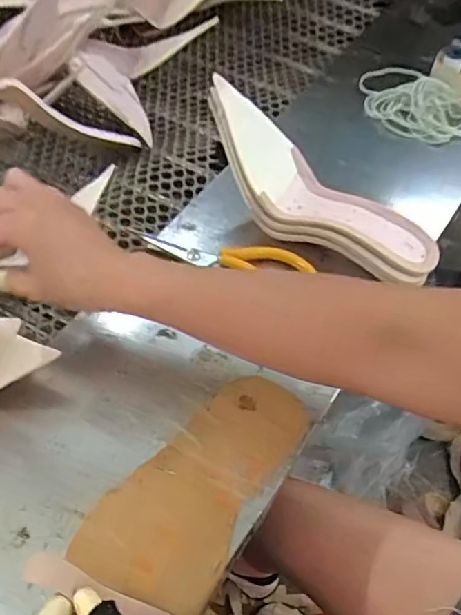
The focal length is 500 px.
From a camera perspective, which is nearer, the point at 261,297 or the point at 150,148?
the point at 261,297

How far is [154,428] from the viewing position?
0.39 m

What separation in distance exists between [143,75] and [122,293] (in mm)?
427

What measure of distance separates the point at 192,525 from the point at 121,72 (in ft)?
1.88

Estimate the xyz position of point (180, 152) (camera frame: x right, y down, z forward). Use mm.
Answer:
(-62, -156, 671)

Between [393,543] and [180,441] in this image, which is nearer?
[180,441]

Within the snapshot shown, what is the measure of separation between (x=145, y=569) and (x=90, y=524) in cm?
5.5

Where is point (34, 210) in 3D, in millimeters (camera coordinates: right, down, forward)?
(-145, -60, 403)

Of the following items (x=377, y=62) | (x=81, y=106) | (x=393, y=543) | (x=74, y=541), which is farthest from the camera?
(x=377, y=62)

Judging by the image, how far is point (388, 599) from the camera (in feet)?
1.41

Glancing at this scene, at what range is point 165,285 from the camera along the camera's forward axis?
1.262 ft

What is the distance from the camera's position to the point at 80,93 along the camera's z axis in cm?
63.9

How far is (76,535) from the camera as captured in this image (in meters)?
0.33

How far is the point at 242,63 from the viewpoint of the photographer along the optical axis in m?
0.82

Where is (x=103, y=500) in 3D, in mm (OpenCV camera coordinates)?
(-97, 145, 347)

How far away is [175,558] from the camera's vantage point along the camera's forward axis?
1.037 feet

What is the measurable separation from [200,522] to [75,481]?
0.10 metres

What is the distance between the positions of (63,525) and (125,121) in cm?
47.9

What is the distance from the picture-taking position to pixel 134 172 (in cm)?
61.9

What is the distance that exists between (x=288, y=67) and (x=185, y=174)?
0.27 meters

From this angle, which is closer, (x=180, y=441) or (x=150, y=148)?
(x=180, y=441)

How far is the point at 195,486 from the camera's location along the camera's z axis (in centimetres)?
35.8

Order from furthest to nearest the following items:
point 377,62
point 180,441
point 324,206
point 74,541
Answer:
point 377,62 > point 324,206 > point 180,441 > point 74,541
